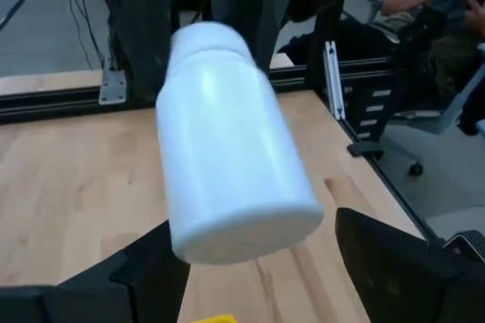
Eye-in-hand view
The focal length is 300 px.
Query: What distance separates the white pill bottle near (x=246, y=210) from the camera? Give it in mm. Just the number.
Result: 64
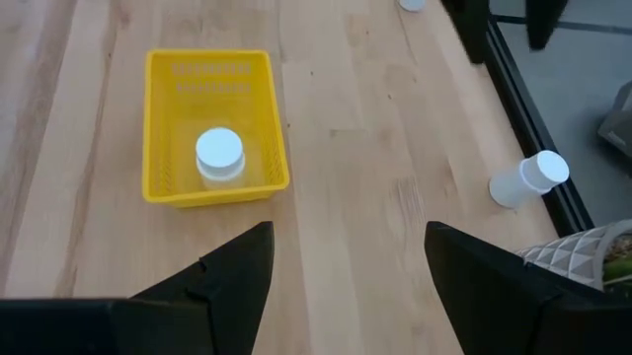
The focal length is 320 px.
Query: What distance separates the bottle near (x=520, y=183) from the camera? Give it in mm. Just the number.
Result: 332
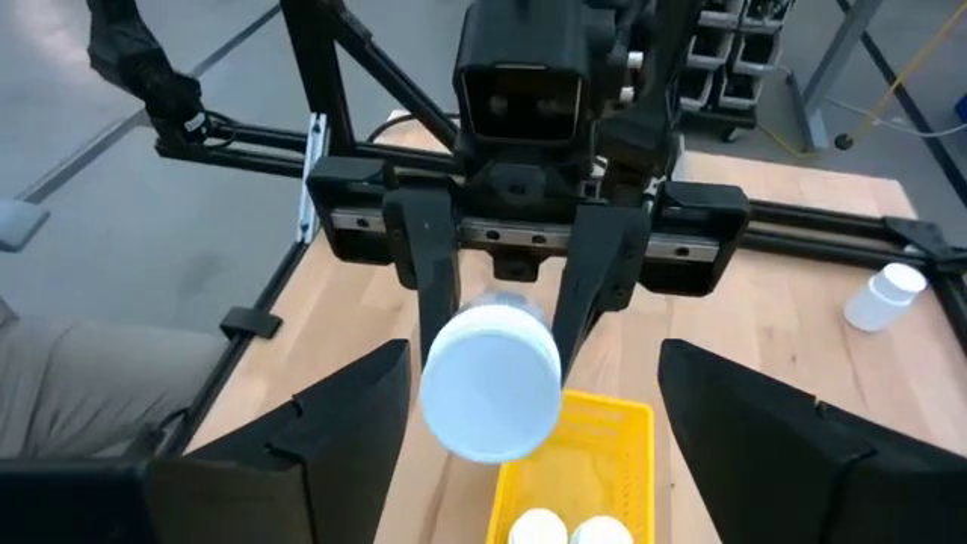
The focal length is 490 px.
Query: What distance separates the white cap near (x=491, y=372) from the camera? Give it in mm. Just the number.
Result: 121
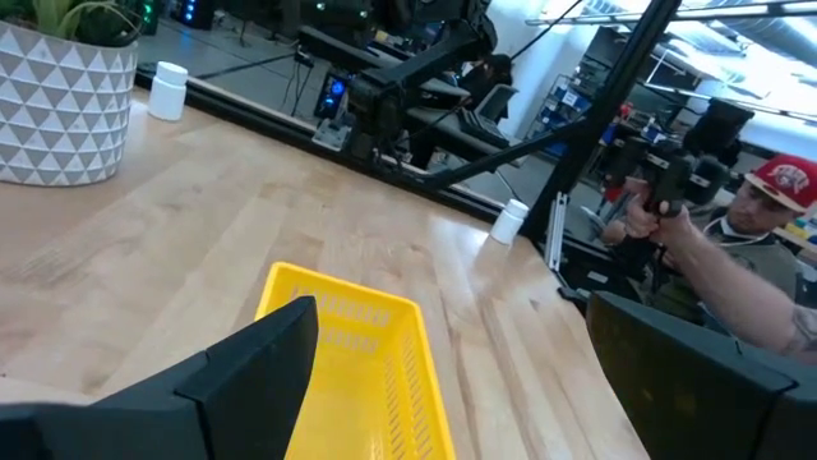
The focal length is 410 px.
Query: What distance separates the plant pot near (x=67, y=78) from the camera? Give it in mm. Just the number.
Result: 312
